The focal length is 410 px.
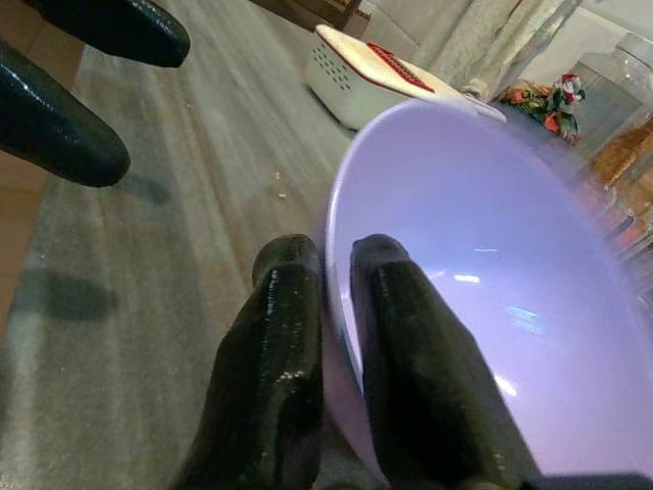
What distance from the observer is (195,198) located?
0.673 feet

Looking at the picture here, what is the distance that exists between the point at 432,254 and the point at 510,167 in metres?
0.05

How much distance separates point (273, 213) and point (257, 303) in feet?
0.53

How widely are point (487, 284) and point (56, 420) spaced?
6.55 inches

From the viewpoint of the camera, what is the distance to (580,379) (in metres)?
0.16

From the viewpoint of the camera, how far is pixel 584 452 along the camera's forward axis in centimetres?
14.5

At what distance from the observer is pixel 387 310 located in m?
0.07

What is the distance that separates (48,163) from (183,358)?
7.4 centimetres

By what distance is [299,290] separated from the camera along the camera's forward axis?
0.07m

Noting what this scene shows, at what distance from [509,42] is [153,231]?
90.8 cm

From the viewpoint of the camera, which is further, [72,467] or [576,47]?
[576,47]

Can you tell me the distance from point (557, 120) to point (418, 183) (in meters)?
0.53

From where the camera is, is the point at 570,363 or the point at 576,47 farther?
the point at 576,47

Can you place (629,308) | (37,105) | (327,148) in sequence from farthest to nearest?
(327,148), (629,308), (37,105)

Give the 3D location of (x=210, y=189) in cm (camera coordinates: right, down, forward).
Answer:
(-6.0, -2.6, 21.6)

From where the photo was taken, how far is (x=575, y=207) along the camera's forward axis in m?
0.17

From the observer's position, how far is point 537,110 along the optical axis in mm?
587

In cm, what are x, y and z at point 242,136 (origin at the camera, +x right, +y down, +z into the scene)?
(-5.5, -6.8, 27.1)

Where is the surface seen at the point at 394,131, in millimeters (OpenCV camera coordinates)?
(24, -37, 141)

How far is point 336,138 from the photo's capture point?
0.35 meters

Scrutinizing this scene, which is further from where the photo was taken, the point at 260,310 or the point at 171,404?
the point at 171,404

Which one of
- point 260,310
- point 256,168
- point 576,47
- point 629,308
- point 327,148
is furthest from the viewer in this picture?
point 576,47

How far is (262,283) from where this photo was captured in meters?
0.07
